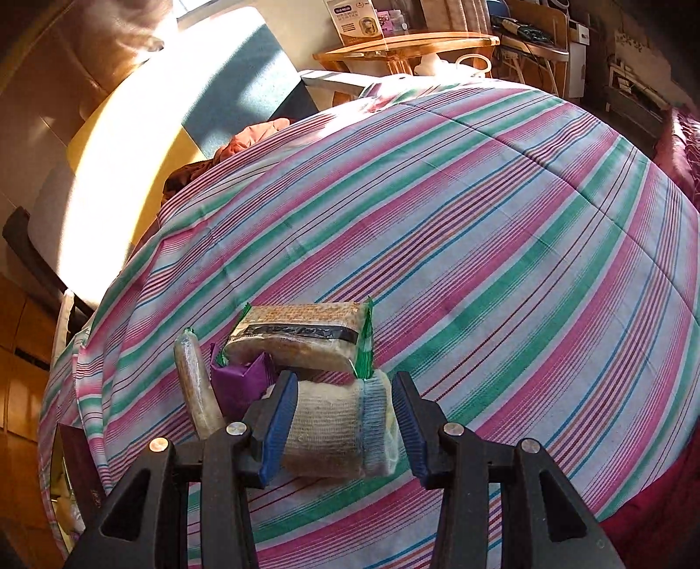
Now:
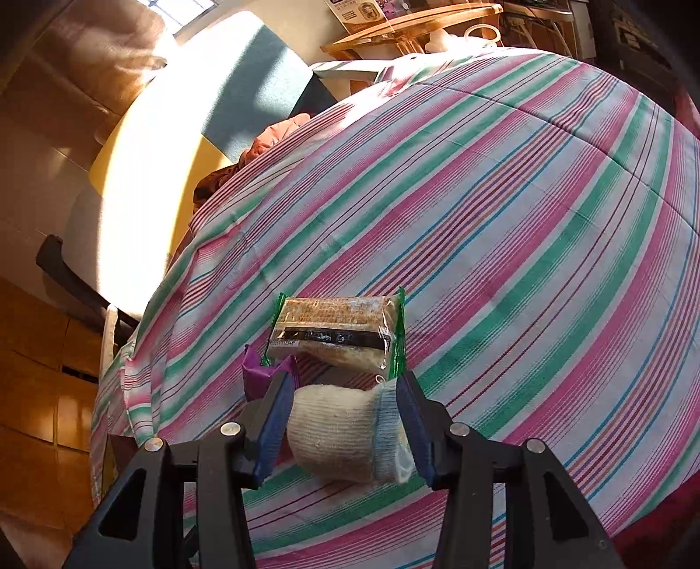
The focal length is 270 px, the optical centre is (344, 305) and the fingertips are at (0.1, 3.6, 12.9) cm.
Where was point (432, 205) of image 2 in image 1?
[399, 221]
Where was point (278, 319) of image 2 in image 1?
[244, 319]
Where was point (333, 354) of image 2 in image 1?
[296, 354]
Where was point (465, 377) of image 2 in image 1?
[420, 385]
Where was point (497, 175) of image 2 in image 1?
[465, 198]
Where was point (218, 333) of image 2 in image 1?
[175, 327]
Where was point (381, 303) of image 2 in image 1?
[349, 308]
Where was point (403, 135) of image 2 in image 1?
[379, 151]
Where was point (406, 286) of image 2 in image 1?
[366, 295]
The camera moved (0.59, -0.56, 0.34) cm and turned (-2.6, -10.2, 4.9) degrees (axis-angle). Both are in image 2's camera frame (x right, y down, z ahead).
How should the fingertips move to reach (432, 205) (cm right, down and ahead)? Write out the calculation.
Match in image 1: (399, 221)
Lens distortion: too large to triangulate
Estimated depth ≈ 19.6 cm
Right of the camera ≈ 7.0 cm
Down from the camera ≈ -7.9 cm
Offset = (right, down, depth) - fingertips = (7.0, -7.9, 19.6) - (0.1, 3.6, 12.9) = (6.9, -11.5, 6.7) cm
Would closing now pinch that exact spot? no
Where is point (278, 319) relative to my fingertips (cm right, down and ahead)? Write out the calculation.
Match in image 1: (244, 319)
Lens distortion: too large to triangulate
Estimated depth ≈ 19.9 cm
Right of the camera = (x - centre x) × depth / focal length = (278 - 344) × 19.9 / 270 = -4.9 cm
Down from the camera = (y - centre y) × depth / focal length = (319 - 305) × 19.9 / 270 = 1.0 cm
Offset = (right, down, depth) - fingertips = (-4.9, 1.0, 19.9) - (0.1, 3.6, 12.9) = (-5.0, -2.6, 7.0) cm
Would closing now pinch that exact spot? no
